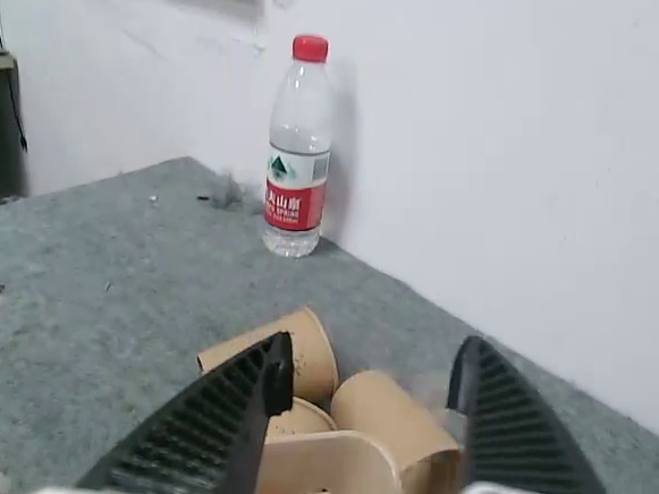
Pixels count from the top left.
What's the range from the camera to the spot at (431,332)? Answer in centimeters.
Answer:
about 50.0 cm
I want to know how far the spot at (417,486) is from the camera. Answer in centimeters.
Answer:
about 33.1 cm
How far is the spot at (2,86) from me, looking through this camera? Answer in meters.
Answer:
about 1.242 m
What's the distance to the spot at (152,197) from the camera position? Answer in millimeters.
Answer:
about 670 mm
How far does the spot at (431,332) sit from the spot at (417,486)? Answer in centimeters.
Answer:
about 18.8 cm
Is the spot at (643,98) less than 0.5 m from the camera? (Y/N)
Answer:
Y
